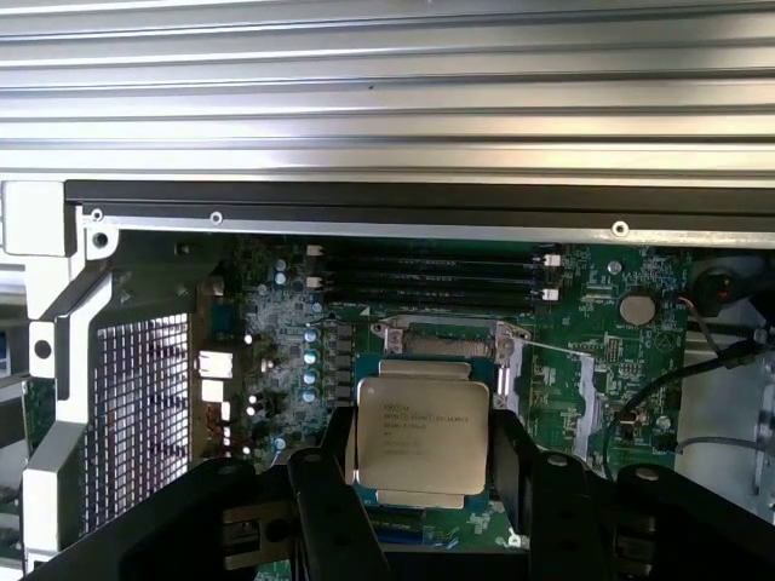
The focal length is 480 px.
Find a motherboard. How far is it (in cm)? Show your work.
Position in the image: (558, 329)
Edges: (238, 388), (680, 402)
Span in pixels = √((680 - 238)² + (402 - 388)²) = 442 px
True span ≈ 28.8 cm
Depth = focal length · true span / span in pixels = 480 · 28.8 / 442 = 31.3 cm
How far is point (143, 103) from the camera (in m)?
0.36
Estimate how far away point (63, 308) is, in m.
0.20
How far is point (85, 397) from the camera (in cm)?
20.6
